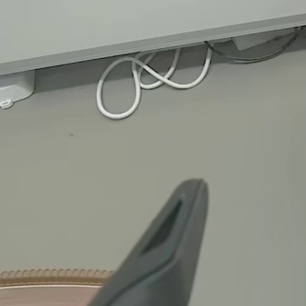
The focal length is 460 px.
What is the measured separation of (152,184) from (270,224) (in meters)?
0.185

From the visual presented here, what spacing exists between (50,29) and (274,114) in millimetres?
368

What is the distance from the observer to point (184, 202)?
3.81 inches

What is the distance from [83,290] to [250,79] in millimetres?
460

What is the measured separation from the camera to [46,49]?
806 millimetres

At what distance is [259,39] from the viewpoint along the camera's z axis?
770 mm

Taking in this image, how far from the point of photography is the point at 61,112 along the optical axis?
0.836 meters

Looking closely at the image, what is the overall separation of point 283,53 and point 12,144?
1.516 ft

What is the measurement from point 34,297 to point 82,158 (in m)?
0.340

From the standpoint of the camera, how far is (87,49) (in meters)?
0.791

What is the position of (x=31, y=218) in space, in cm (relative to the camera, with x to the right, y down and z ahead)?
(-15.7, 9.0, 68.8)

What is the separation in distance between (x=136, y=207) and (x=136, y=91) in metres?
0.244

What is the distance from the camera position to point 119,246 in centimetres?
59.5

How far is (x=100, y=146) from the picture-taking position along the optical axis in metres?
0.741

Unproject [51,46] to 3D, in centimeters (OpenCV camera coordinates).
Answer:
(-15.2, -16.8, 80.2)

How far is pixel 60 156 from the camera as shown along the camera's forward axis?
760 millimetres

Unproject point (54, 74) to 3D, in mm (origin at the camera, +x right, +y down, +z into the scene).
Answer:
(-171, -144, 930)

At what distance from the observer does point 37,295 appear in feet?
1.366
